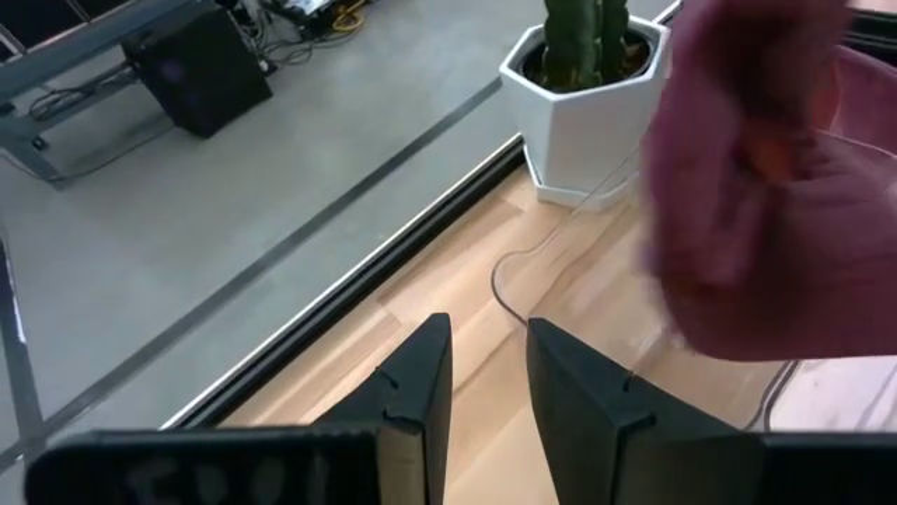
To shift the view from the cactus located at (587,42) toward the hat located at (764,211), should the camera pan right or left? right
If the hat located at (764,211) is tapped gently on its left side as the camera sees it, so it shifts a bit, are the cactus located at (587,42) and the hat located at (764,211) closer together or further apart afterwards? further apart
